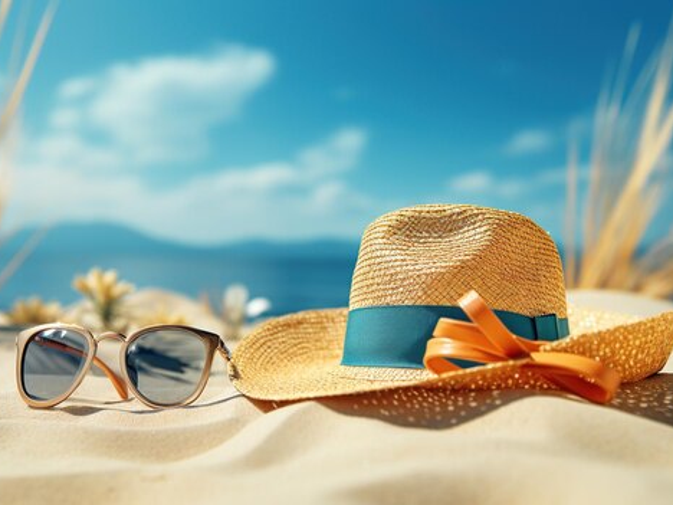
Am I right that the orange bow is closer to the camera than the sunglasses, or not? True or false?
true

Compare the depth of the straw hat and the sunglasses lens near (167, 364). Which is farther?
sunglasses lens

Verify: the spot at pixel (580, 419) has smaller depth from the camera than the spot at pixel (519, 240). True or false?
true

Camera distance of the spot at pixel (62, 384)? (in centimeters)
63.9

